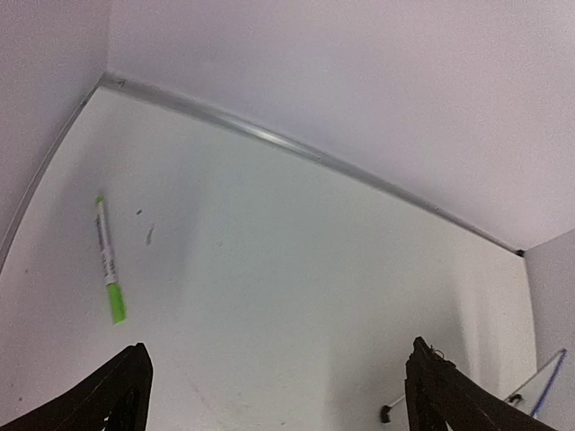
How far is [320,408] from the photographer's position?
0.313m

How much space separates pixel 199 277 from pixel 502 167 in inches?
21.56

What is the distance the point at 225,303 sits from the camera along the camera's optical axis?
12.85 inches

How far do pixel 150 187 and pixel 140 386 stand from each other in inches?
11.48

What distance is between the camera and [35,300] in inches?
9.21

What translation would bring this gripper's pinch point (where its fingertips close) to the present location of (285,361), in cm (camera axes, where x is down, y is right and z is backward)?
(12.3, 0.6, -23.0)

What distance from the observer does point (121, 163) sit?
34.0 centimetres

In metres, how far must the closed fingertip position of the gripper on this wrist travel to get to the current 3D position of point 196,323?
0.237

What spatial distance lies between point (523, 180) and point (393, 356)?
1.429 feet

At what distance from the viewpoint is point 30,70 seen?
0.201 meters

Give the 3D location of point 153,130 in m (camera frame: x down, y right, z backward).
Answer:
(-0.107, -0.171, -0.379)

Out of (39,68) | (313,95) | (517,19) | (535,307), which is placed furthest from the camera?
(535,307)

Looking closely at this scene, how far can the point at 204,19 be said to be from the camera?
1.067ft

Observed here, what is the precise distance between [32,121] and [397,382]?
1.848 feet

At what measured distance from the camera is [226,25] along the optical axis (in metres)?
0.332

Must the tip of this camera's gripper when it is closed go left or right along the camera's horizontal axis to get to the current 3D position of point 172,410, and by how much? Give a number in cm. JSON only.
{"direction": "left", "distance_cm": 10.9}

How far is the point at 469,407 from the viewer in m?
0.057

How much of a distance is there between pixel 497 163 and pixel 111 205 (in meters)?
0.615

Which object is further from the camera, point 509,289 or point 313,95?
point 509,289

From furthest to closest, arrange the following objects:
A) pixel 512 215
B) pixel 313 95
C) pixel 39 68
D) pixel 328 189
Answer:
pixel 512 215, pixel 328 189, pixel 313 95, pixel 39 68

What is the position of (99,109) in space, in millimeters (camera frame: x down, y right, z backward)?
(-138, -248, -354)

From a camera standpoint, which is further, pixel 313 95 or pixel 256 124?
pixel 256 124

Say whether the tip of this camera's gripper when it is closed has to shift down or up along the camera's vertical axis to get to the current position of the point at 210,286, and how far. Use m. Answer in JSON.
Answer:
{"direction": "down", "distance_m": 0.034}

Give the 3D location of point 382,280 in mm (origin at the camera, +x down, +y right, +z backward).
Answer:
(107, 154, -436)

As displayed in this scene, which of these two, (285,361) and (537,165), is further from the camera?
(537,165)

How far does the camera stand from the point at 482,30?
10.71 inches

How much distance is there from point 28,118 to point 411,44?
444mm
